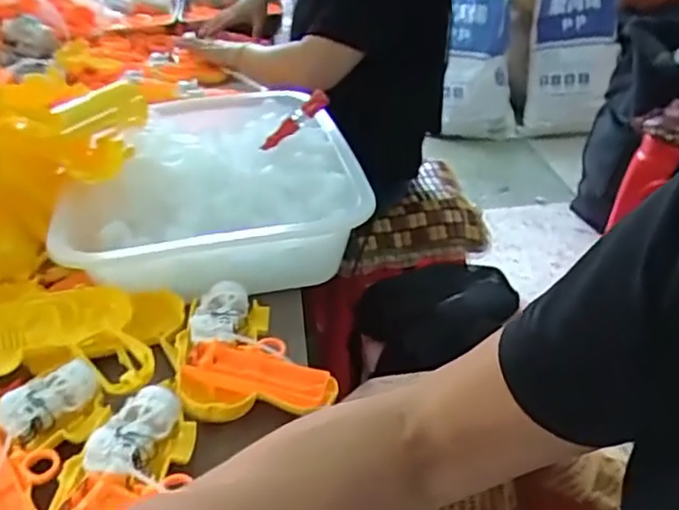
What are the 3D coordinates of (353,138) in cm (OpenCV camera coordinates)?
(2.7, -22.0, 121.2)

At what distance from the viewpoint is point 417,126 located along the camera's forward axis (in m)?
1.274

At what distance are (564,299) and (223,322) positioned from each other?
0.312 m

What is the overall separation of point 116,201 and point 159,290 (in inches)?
4.00

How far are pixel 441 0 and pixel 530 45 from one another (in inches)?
62.90

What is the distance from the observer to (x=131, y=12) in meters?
1.439

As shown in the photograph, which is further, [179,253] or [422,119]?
[422,119]

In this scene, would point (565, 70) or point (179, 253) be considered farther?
point (565, 70)

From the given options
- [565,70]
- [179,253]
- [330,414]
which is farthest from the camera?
[565,70]

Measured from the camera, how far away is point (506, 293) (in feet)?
3.372

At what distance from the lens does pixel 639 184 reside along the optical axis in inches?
59.01

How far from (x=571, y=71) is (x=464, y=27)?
459mm

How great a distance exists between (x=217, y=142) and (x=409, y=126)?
65.8 centimetres

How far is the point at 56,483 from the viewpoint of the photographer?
16.59 inches

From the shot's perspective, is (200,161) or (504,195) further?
(504,195)

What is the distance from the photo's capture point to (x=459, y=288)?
1.021m

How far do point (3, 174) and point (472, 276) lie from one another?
0.695m

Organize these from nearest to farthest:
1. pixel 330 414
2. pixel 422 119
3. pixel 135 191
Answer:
1. pixel 330 414
2. pixel 135 191
3. pixel 422 119

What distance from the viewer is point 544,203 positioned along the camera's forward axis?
6.762ft

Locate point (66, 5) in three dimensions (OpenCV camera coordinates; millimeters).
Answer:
(-551, -505, 1295)

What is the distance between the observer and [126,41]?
1327 mm

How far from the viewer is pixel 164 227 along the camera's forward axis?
616 millimetres

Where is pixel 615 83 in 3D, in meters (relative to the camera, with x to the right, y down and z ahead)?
(0.797, -0.496, 1.851)
